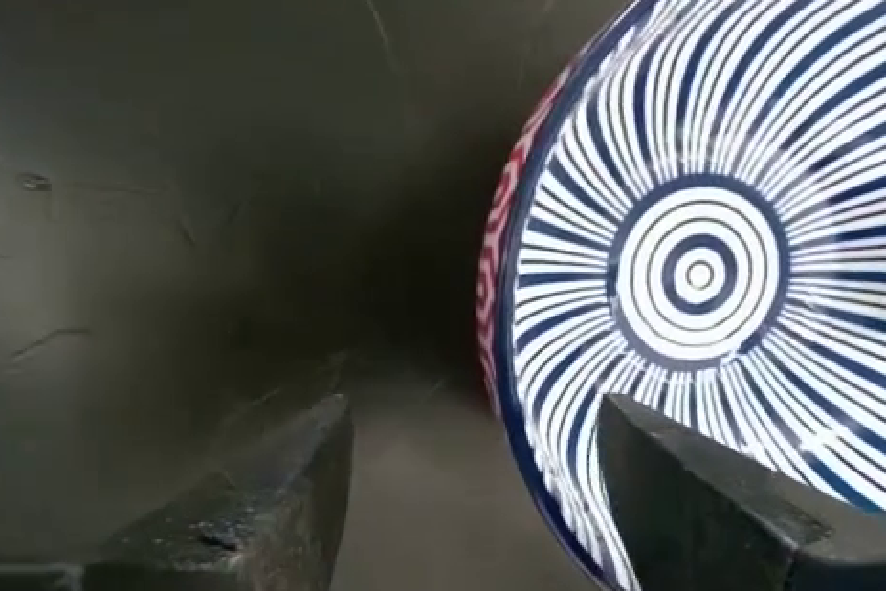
Question: What is the forward (approach-axis) distance from the jaw tips to the blue patterned bowl @ (764,257)? Round it. Spell it out.
Answer: Four centimetres

Question: How far do you have to raise or lower the gripper, in its own frame, to point straight at the blue patterned bowl @ (764,257)? Round it. Spell it out.
Answer: Up by two centimetres

Question: In order to align with the blue patterned bowl @ (764,257), should the arm translate left or right?
Answer: Right

